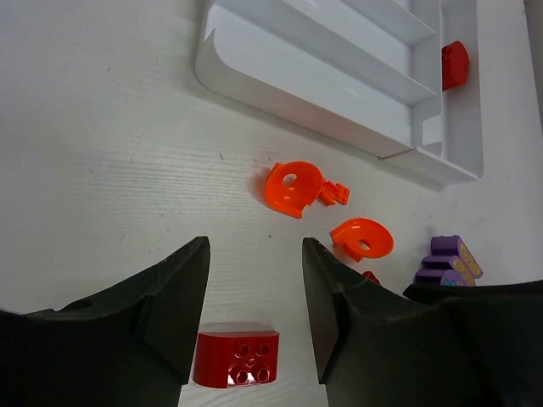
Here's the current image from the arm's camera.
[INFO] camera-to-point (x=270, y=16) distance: 0.275 m
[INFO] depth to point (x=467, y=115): 0.414 m
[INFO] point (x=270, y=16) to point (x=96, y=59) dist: 0.144 m
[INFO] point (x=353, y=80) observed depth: 0.339 m
